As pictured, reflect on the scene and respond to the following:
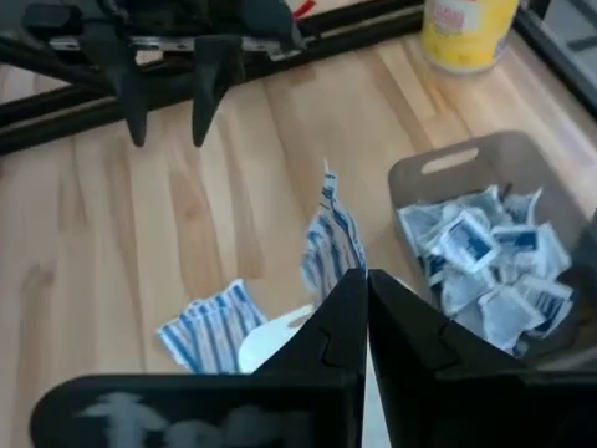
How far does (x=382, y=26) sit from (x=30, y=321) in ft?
1.805

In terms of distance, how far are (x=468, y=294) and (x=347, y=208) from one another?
6.19 inches

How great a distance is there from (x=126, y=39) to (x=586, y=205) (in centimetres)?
44.9

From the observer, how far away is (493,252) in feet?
1.124

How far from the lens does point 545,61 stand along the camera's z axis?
0.490 metres

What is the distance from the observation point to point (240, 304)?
1.315 ft

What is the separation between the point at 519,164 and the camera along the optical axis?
0.361m

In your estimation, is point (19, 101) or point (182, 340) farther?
point (19, 101)

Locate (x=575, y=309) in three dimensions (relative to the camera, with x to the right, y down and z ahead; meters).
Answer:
(0.244, 0.075, 0.333)

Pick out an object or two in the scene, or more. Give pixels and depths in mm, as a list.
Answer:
- small striped packet (335, 243): 135 mm

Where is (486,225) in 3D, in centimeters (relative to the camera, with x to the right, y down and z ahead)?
(17.1, 0.2, 35.2)

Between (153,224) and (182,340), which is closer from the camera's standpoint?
(182,340)

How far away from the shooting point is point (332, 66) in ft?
1.791

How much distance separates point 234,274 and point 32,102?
1.269 ft

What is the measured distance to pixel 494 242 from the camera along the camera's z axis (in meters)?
0.344

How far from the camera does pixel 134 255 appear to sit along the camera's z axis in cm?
45.3

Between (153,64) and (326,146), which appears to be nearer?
(326,146)

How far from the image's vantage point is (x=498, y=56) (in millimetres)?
491
